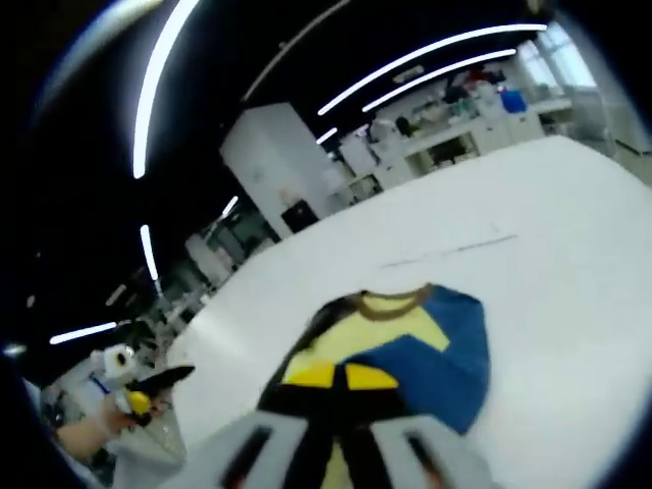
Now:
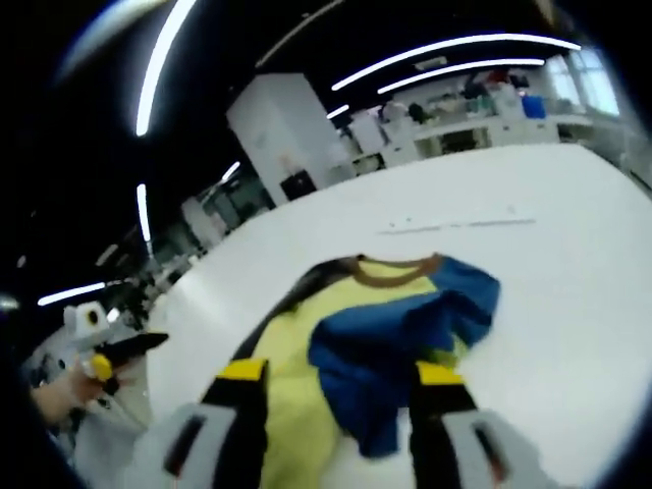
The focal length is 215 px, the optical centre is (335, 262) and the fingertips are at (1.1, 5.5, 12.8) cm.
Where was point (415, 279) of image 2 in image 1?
[411, 309]
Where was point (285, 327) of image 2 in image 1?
[307, 362]
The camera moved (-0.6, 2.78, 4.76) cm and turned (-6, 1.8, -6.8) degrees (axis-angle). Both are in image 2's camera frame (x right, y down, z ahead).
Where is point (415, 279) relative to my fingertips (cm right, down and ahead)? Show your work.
In image 1: (411, 309)
Lens distortion: small
Corrected for the turn = (411, 309) rotated by (6, -1.8, 6.8) degrees = (398, 294)
Disparity in x = 398 - 415 = -17 px
Pixels from centre = 398 - 335 = 63 px
Depth = (focal length × move right - pixels from centre × move ahead) / disparity = (215 × (-0.6) - 63 × 4.76) / (-17) = (-129 - 299.88) / (-17) = -428.88 / (-17) = 25.2 cm
Right of the camera ≈ 9.8 cm
Down from the camera ≈ 2.1 cm
Offset = (right, down, depth) - fingertips = (9.8, 2.1, 25.2) - (1.1, 5.5, 12.8) = (8.7, -3.4, 12.4) cm
Between the fingers? no
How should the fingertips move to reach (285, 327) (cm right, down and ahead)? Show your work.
In image 1: (307, 362)
Lens distortion: small
Corrected for the turn = (307, 362) rotated by (6, -1.8, 6.8) degrees = (291, 332)
Disparity in x = 291 - 285 = 6 px, too small to triangulate
Depth ≈ 26.4 cm
Right of the camera ≈ -6.5 cm
Down from the camera ≈ 8.5 cm
Offset = (right, down, depth) - fingertips = (-6.5, 8.5, 26.4) - (1.1, 5.5, 12.8) = (-7.6, 3.0, 13.6) cm
Between the fingers? no
